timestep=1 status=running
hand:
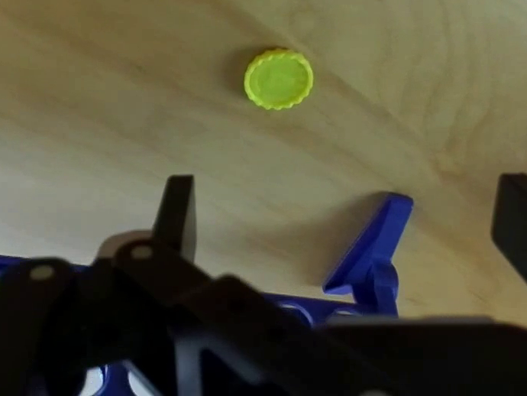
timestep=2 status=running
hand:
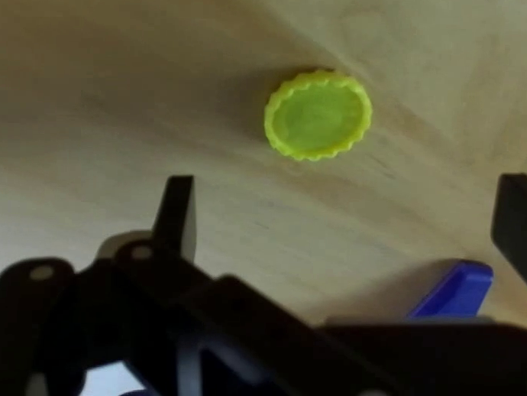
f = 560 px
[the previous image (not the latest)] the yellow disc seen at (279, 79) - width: 3.3 centimetres
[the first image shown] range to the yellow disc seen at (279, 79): 25.9 centimetres
